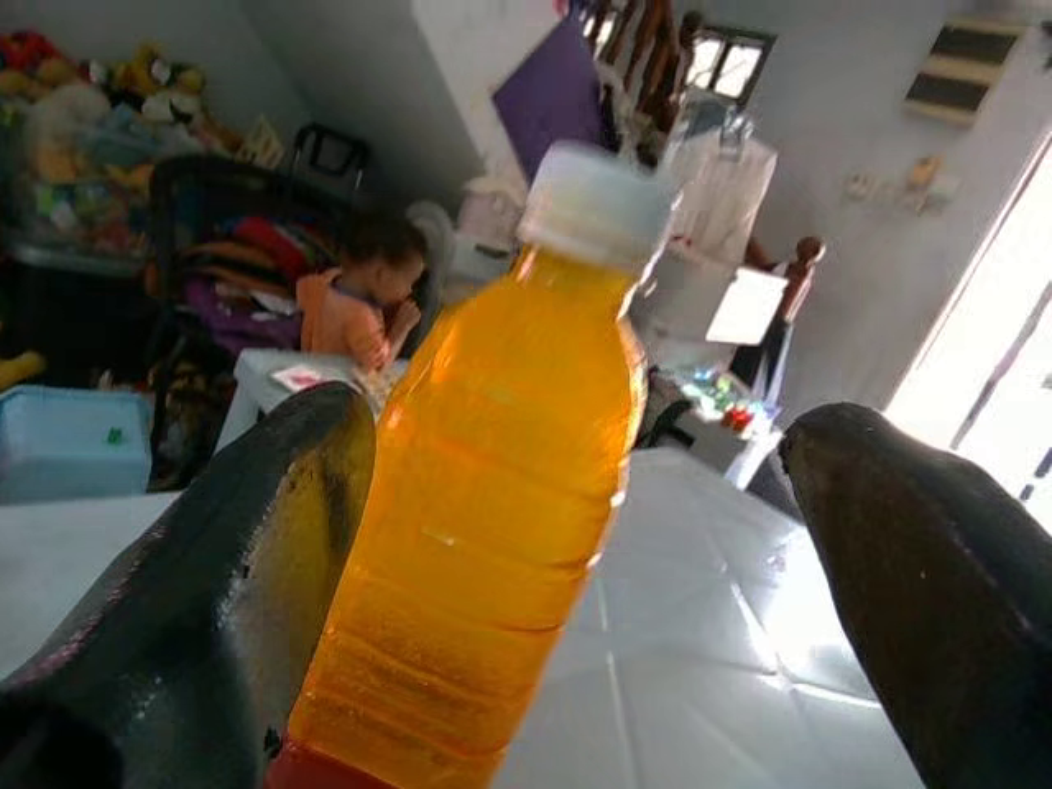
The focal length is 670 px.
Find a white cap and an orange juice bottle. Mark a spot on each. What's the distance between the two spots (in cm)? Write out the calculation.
White cap: at (597, 209), depth ≈ 11.0 cm
Orange juice bottle: at (510, 423), depth ≈ 11.4 cm
Offset across the image ≈ 3.8 cm
Depth offset = 11.4 − 11.0 = 0.4 cm
Distance = √(offset across the image² + depth offset²) = √(3.8² + 0.4²) = 3.8 cm
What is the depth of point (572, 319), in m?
0.116
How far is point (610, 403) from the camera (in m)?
0.117
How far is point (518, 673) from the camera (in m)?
0.128
